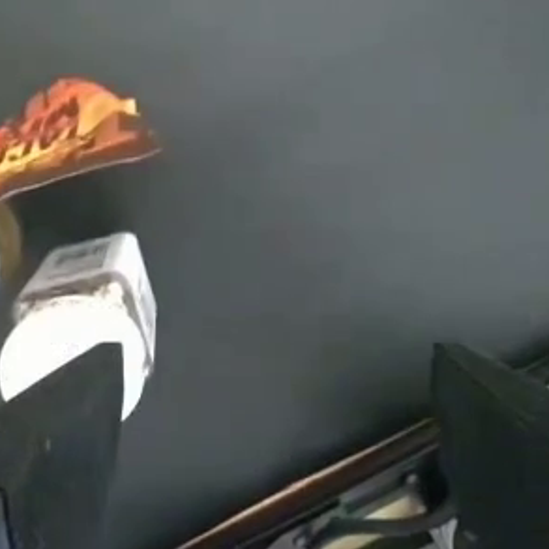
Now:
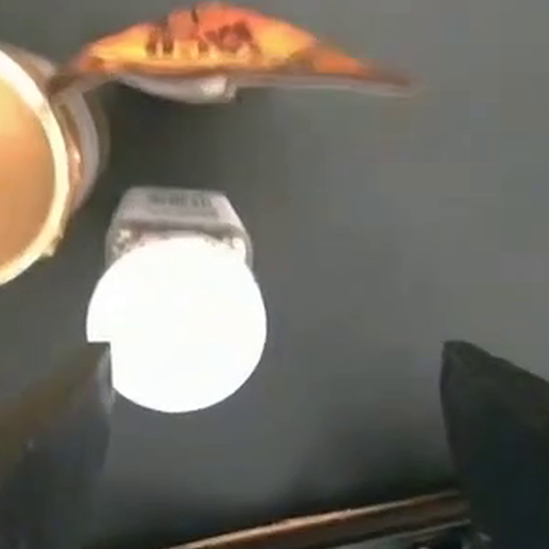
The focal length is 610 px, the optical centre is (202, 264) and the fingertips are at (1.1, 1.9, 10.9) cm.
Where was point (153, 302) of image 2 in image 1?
[49, 359]
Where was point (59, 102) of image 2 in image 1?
out of view
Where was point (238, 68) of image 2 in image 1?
[41, 163]
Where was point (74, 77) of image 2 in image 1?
out of view
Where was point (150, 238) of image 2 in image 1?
[42, 305]
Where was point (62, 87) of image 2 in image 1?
out of view
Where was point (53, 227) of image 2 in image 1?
out of view
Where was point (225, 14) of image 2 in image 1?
[66, 91]
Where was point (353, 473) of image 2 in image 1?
[344, 423]
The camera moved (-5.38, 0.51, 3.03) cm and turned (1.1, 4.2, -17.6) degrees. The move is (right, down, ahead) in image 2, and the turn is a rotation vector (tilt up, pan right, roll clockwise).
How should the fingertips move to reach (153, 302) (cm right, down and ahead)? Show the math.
Same point in image 1: (49, 359)
Lens distortion: small
Corrected for the turn = (49, 359) rotated by (-1.1, -4.2, 17.6) degrees = (-23, 314)
Shift in x = -23 - 153 = -176 px
Pixels from centre = -23 - 202 = -225 px
Depth = (focal length · move right - pixels from centre · move ahead) / shift = (610 · (-5.38) - (-225) · 3.03) / (-176) = (-3281.8 - (-681.75)) / (-176) = -2600.05 / (-176) = 14.8 cm
Right of the camera = (x - centre x) · depth / focal length = (153 - 202) · 14.8 / 610 = -1.2 cm
Down from the camera = (y - centre y) · depth / focal length = (302 - 264) · 14.8 / 610 = 0.9 cm
From the fingertips = (right, down, depth) - fingertips = (-1.2, 0.9, 14.8) - (1.1, 1.9, 10.9) = (-2.3, -1.0, 3.9) cm
Would the fingertips close on that exact spot? no
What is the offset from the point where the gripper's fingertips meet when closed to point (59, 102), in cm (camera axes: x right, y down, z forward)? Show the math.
Same point in image 1: out of view, so can't triangulate
Depth ≈ 13.0 cm
Right of the camera = (x - centre x) · depth / focal length = (59 - 202) · 13.0 / 610 = -3.0 cm
Down from the camera = (y - centre y) · depth / focal length = (102 - 264) · 13.0 / 610 = -3.5 cm
From the fingertips = (right, down, depth) - fingertips = (-3.0, -3.5, 13.0) - (1.1, 1.9, 10.9) = (-4.1, -5.4, 2.1) cm
Would the fingertips close on that exact spot? no
